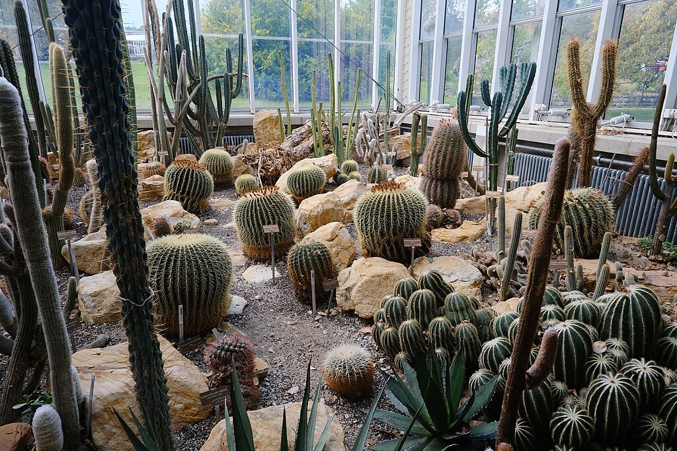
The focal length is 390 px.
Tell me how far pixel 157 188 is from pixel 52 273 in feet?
15.8

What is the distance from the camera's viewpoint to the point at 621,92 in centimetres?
705

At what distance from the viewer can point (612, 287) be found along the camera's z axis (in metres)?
3.05

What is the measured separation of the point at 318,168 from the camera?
5648 millimetres

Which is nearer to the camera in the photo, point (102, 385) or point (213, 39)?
point (102, 385)

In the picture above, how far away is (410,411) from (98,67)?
1887 millimetres

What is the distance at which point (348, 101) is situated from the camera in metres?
13.8

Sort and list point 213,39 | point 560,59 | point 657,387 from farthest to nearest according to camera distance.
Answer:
1. point 213,39
2. point 560,59
3. point 657,387

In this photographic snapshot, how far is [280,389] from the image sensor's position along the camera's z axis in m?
2.39

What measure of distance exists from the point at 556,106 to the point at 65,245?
9.17 m

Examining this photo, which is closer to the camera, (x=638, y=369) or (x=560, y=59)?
(x=638, y=369)

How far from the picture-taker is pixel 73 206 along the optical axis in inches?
220

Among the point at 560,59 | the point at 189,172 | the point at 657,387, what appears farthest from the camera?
the point at 560,59

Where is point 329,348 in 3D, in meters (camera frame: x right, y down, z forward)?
(-0.06, 0.88, 2.81)

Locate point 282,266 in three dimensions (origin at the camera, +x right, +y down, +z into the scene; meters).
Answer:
(-0.57, 0.42, 4.04)

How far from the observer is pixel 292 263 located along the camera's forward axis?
10.9 ft

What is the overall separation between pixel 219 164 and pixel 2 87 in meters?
5.74

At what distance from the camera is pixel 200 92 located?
8.01m

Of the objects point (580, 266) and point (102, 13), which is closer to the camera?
point (102, 13)

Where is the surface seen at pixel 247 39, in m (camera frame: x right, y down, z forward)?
(-2.66, -5.45, 11.54)

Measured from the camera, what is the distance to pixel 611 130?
5871 millimetres

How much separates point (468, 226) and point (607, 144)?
259 centimetres

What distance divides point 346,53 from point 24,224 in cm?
1277
